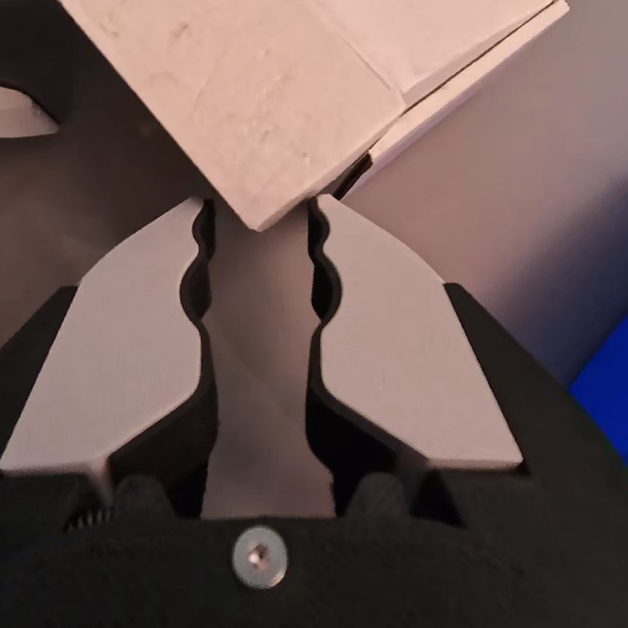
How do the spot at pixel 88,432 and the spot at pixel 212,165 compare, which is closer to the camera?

The spot at pixel 88,432 is closer to the camera.

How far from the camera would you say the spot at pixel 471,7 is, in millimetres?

Looks like 137 millimeters.

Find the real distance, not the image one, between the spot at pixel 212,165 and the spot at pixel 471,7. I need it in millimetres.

roughly 99 millimeters

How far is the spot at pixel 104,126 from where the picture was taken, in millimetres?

Around 172 millimeters.

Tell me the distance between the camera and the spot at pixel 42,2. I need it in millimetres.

169 millimeters or so.

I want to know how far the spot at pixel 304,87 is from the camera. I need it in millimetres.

About 110 millimeters.

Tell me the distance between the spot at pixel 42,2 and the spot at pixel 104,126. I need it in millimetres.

Best guess: 65 millimeters.

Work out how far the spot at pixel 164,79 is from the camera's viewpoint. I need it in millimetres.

The depth is 105 millimeters.

